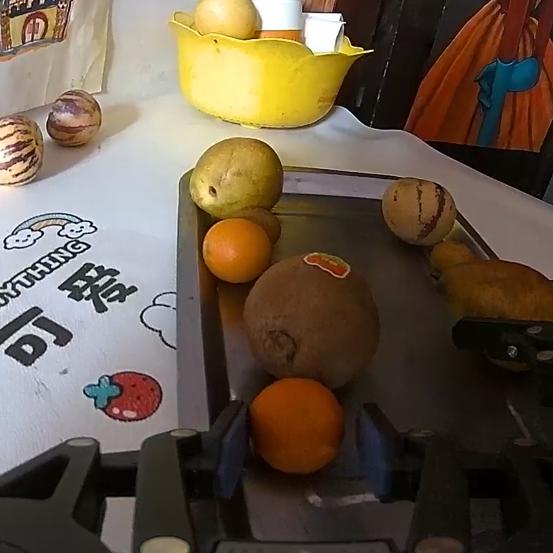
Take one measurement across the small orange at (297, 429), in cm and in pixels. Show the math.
Physical span ≈ 3.2 cm
Opposite edges: (297, 378), (297, 473)
Apparent span = 473 − 378 = 95 px
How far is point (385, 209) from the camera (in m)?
0.308
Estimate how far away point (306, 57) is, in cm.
37.8
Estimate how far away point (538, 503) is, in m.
0.066
